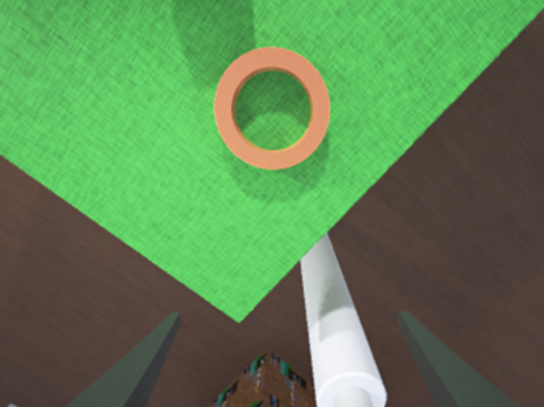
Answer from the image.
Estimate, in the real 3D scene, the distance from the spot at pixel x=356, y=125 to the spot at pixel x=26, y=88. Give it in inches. 12.8 in
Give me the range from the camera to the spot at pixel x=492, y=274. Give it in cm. 131.7 cm
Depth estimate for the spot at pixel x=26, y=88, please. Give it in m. 0.325 m
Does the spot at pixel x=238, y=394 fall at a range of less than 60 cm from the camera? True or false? False
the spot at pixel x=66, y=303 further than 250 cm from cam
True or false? False
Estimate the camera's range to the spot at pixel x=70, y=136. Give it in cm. 33.6 cm
